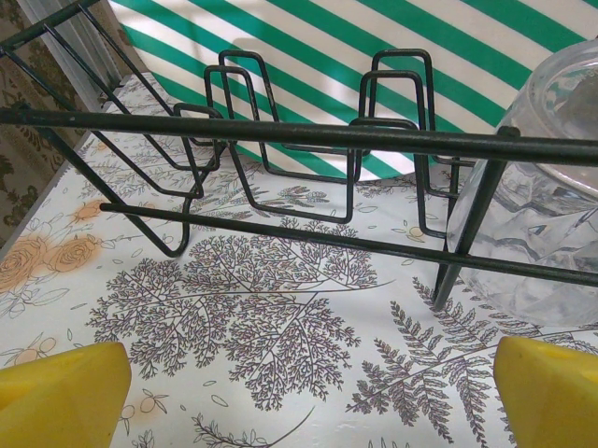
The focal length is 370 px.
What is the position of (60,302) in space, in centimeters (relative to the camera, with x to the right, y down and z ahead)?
(-13.9, 4.5, 20.6)

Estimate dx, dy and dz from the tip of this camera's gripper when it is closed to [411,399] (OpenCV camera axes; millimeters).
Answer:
(43, 37, 54)

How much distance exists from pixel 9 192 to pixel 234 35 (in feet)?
0.903

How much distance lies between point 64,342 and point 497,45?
25.9 cm

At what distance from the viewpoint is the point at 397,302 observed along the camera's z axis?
0.177 m

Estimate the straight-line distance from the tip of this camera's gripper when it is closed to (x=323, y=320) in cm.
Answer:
8.4

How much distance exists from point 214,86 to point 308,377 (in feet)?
0.560

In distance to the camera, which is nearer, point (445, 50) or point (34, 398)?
point (34, 398)

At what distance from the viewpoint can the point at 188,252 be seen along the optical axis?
217 mm

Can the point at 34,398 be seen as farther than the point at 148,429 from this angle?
No

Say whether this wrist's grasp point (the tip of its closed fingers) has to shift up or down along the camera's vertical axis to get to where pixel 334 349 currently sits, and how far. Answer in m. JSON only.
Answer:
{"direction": "down", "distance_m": 0.023}

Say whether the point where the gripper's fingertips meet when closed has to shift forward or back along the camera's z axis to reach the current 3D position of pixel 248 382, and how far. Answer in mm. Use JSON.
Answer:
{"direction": "forward", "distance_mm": 68}

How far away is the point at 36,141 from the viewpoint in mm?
361

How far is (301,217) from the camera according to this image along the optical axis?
8.75 inches

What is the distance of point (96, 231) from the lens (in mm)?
242

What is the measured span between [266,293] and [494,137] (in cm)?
14.1

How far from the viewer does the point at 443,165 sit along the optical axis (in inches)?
9.21

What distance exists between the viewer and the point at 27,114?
11.1 cm

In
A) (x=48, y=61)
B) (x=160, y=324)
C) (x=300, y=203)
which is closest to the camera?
(x=160, y=324)

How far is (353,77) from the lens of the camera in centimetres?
19.3

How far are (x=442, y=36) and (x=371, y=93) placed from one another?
0.134 ft

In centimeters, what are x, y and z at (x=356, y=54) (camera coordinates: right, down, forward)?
(2.8, -8.7, 18.6)

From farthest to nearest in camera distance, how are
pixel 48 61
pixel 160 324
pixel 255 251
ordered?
1. pixel 48 61
2. pixel 255 251
3. pixel 160 324

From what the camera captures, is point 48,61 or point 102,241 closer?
point 102,241

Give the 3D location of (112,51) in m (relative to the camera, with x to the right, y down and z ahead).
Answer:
(-0.224, -0.205, 0.426)

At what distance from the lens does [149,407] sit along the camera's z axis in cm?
16.1

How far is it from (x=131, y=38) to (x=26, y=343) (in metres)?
0.183
